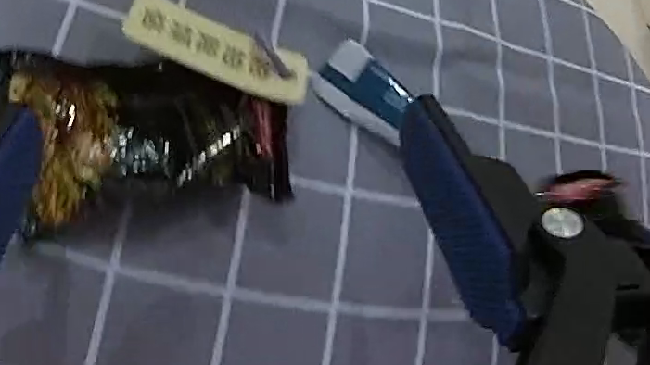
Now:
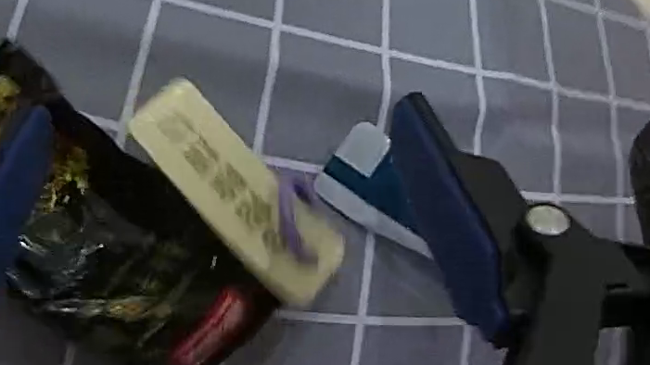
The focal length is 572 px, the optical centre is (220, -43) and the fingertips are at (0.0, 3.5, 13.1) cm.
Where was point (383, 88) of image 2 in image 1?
[363, 24]
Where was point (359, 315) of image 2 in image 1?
[347, 188]
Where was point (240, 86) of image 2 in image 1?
[258, 10]
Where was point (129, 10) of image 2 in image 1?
out of view
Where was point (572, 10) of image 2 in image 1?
out of view
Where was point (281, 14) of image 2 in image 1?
out of view
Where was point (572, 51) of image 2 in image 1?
[518, 20]
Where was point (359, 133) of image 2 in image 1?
[346, 48]
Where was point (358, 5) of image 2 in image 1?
out of view
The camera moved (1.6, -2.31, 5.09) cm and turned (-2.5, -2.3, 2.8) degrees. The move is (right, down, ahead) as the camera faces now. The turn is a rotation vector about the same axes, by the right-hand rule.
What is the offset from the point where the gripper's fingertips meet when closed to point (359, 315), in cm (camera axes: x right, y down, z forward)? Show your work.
Match in image 1: (347, 188)
Lens distortion: too large to triangulate
Estimated depth ≈ 11.3 cm
Right of the camera ≈ 3.3 cm
Down from the camera ≈ 8.5 cm
From the fingertips = (right, down, depth) - fingertips = (3.3, 8.5, 11.3) - (0.0, 3.5, 13.1) = (3.3, 5.0, -1.8) cm
Would closing now pinch that exact spot? no
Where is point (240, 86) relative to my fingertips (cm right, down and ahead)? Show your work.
Match in image 1: (258, 10)
Lens distortion: small
Without the rotation = (258, 10) rotated by (2.5, 2.3, -2.8) degrees = (283, -17)
Disparity in y = -17 - 86 = -103 px
Pixels from centre = -17 - (-43) = 26 px
Depth = (focal length * move down - pixels from centre * move ahead) / disparity = (572 * (-2.31) - 26 * 5.09) / (-103) = (-1321.32 - 132.34) / (-103) = -1453.66 / (-103) = 14.1 cm
Right of the camera = (x - centre x) * depth / focal length = (240 - 220) * 14.1 / 572 = 0.5 cm
Down from the camera = (y - centre y) * depth / focal length = (86 - (-43)) * 14.1 / 572 = 3.2 cm
From the fingertips = (right, down, depth) - fingertips = (0.5, 3.2, 14.1) - (0.0, 3.5, 13.1) = (0.5, -0.3, 1.0) cm
Would closing now pinch that exact spot? maybe
